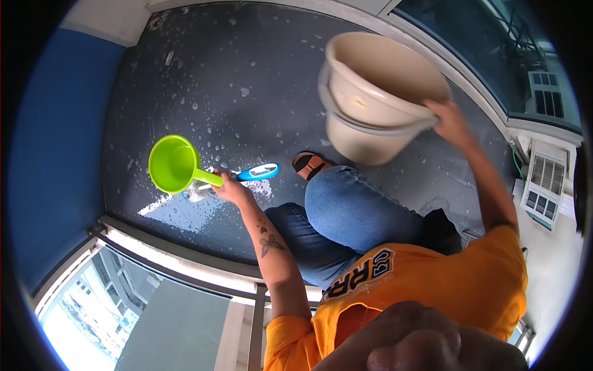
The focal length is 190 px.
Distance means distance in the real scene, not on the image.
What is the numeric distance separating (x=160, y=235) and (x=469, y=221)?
1.917 meters

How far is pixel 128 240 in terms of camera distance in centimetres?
63.7

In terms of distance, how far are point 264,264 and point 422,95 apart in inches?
23.22

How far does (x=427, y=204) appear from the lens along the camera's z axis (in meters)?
0.808

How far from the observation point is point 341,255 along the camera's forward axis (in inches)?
18.61

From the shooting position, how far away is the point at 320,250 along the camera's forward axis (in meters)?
0.467

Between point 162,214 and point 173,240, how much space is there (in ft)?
0.472

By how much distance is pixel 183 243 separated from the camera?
79.1 cm

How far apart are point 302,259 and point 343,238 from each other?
20.1 centimetres

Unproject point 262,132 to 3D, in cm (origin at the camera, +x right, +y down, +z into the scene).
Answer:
(-13.5, -21.4, 68.0)

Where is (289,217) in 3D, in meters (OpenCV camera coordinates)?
(-0.022, 0.068, 0.482)

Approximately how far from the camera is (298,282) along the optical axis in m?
0.390

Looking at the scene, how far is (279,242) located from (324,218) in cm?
17.2

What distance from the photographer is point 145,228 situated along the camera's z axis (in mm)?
769

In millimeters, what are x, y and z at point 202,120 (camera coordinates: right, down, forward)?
(-378, -272, 644)

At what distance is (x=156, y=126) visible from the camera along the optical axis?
62.6cm

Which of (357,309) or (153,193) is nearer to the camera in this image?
(357,309)

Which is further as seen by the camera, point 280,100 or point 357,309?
point 280,100

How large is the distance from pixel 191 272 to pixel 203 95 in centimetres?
72.8

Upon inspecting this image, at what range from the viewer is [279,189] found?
0.740 m
